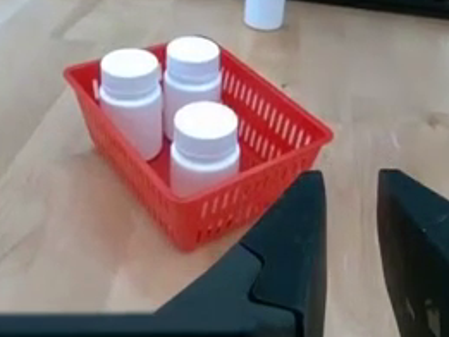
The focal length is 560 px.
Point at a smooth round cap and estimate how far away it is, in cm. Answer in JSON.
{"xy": [128, 66], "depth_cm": 35.6}
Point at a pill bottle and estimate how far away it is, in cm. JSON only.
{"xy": [131, 102], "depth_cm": 35.6}
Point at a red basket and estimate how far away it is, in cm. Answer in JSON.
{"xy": [277, 128], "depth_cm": 38.0}
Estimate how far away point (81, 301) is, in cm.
29.2
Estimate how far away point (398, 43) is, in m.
0.595
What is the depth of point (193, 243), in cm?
32.4
